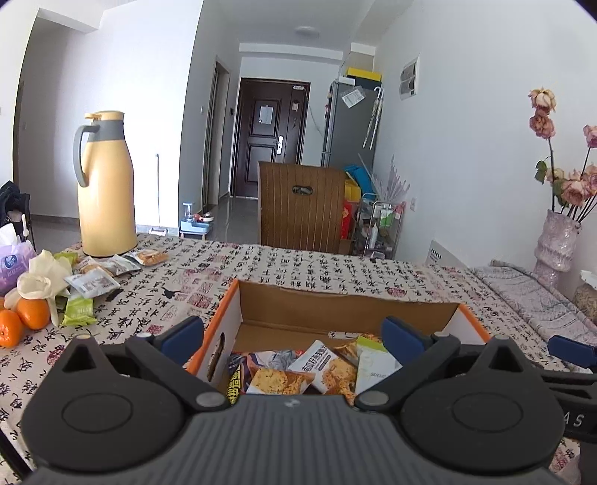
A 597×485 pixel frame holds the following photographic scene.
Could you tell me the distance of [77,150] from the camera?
1.261ft

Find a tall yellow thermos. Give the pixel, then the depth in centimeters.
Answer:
(106, 186), 46.2 centimeters

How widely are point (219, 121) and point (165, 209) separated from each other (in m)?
1.75

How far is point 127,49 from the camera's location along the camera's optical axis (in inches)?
76.32

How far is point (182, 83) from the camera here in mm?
2155

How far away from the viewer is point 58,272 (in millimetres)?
317

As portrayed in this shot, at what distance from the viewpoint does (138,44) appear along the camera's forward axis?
76.20 inches

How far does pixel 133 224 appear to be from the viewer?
553mm

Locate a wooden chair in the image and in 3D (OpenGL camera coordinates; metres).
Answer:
(302,208), at (0.038, 0.173, -1.174)

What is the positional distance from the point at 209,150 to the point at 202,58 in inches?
51.43

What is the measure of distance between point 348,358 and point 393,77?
280.6 centimetres

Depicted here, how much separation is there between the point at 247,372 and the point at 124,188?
0.47 m

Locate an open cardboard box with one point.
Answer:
(346, 302)

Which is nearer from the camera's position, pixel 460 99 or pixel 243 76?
pixel 460 99

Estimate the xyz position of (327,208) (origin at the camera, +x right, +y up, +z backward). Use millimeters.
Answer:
(146, 178, -1203)

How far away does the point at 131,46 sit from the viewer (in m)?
1.93

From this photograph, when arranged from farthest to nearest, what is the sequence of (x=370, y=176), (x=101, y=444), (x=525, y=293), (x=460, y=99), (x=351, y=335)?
(x=370, y=176) > (x=460, y=99) > (x=525, y=293) > (x=351, y=335) > (x=101, y=444)

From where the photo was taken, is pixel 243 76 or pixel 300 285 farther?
pixel 243 76

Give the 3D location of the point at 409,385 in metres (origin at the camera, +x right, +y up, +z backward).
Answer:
(0.031, -0.036, -0.063)

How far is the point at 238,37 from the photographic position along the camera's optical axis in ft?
10.88
